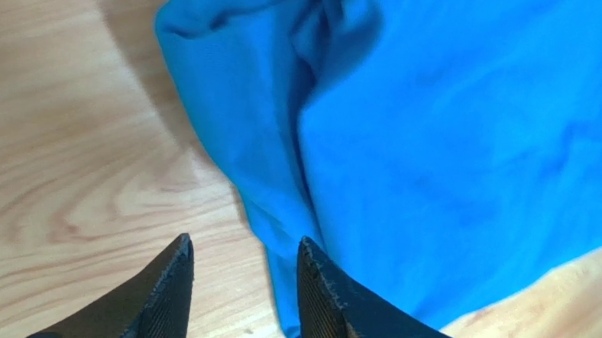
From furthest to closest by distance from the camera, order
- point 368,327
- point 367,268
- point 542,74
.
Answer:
point 542,74, point 367,268, point 368,327

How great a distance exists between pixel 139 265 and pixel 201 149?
0.160 feet

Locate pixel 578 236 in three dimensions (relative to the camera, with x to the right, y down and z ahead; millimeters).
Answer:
(149, 37, 283)

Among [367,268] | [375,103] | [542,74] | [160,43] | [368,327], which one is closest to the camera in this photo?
[368,327]

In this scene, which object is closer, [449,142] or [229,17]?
[229,17]

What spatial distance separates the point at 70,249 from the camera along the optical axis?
16.0cm

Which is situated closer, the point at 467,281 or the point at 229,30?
the point at 229,30

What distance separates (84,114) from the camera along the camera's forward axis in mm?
148

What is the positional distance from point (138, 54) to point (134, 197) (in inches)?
1.91

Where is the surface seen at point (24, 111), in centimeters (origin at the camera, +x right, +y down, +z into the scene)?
(-8.1, -1.7, 13.8)

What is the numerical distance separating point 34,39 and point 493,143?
18.1 centimetres

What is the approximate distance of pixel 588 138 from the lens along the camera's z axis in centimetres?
27.7

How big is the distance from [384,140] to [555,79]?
95 millimetres

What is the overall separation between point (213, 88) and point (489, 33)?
0.346 feet

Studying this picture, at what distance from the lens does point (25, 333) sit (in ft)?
0.527

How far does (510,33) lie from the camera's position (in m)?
0.196

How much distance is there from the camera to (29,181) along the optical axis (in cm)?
14.5

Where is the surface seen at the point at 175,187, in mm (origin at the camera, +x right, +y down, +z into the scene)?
(-45, 7, 173)

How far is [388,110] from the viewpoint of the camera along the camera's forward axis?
0.185m

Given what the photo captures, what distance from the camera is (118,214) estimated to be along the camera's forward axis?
16.5cm

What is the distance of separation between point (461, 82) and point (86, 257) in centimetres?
15.2

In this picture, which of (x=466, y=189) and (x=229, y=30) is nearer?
(x=229, y=30)

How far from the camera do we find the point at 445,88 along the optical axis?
0.632 feet
